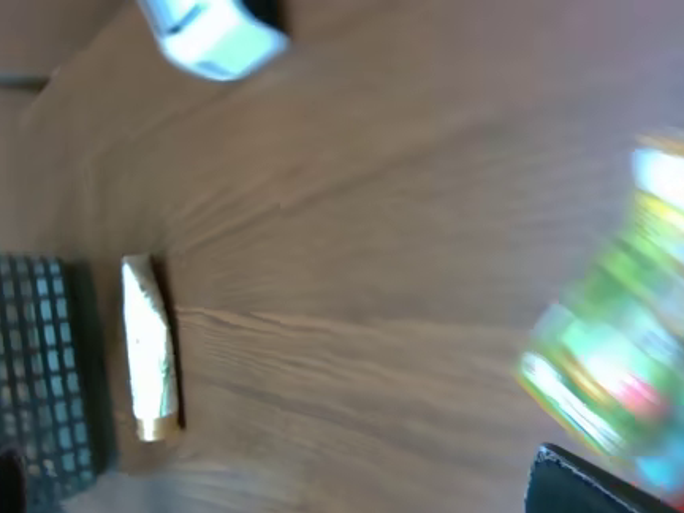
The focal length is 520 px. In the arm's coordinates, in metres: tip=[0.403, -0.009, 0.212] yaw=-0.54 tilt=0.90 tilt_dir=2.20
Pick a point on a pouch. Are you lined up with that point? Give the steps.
Pouch: at (637, 341)
Spot straight below the gripper: (599, 340)
Offset right in the picture ≈ 0.014 m
Offset up in the picture ≈ 0.002 m
Picture right, in the arm's axes = (cos(yaw), sin(yaw)) = (cos(-0.54), sin(-0.54)) = (0.858, -0.514)
Picture up, in the arm's axes = (-sin(yaw), cos(yaw)) = (0.514, 0.858)
Move = offset right * picture right + offset up * picture up = 0.014 * (0.858, -0.514) + 0.002 * (0.514, 0.858) = (0.013, -0.005) m
New position = tip + move = (0.403, -0.009) + (0.013, -0.005) = (0.416, -0.014) m
Length of the move = sqrt(0.013^2 + (-0.005)^2) = 0.014 m
Lined up (within 0.02 m)? 0.014 < 0.02, so yes
